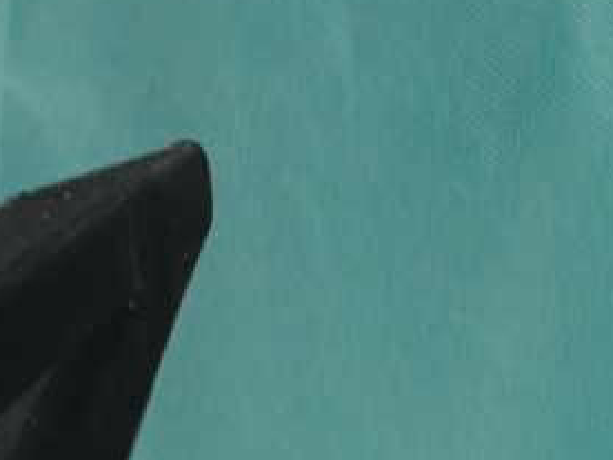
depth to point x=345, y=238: 26.6 centimetres
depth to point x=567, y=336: 25.6 centimetres
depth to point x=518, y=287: 25.9 centimetres
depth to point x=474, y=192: 26.4 centimetres
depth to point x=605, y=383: 25.3 centimetres
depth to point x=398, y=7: 27.3 centimetres
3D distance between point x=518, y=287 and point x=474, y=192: 1.9 centimetres
